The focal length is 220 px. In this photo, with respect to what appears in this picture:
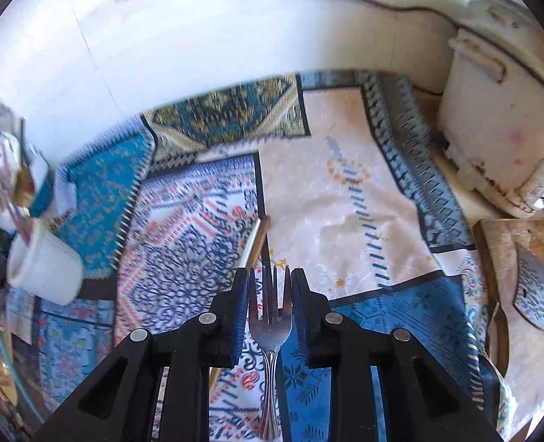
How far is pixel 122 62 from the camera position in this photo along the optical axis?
20.4cm

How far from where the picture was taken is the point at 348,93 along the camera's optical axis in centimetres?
27.7

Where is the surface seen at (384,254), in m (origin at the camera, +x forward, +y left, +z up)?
(0.191, -0.106, -0.031)

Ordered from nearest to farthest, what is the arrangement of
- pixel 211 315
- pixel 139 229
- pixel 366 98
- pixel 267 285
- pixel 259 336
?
1. pixel 211 315
2. pixel 259 336
3. pixel 267 285
4. pixel 139 229
5. pixel 366 98

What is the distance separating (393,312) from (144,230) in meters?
0.28

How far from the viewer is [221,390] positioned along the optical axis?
144 millimetres

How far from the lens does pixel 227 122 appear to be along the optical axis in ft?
1.01

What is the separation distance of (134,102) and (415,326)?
45.5 centimetres

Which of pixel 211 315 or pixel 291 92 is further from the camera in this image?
pixel 291 92

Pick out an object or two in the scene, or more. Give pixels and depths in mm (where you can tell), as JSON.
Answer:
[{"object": "wooden board", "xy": [527, 234]}, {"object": "metal fork", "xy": [270, 329], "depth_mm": 106}, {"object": "holder", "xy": [44, 266]}, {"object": "brown chopstick", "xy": [257, 243], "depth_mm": 205}, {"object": "white rice cooker", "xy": [498, 133]}]

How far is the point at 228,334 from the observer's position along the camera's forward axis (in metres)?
0.07

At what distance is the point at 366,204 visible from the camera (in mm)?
220

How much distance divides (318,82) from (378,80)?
94 millimetres

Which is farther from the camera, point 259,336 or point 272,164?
point 272,164

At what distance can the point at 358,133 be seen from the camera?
0.926 feet

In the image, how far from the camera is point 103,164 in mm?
323

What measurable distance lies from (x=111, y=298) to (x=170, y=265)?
0.09 meters

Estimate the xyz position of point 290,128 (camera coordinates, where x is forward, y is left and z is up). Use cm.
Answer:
(30.0, -2.6, 13.2)
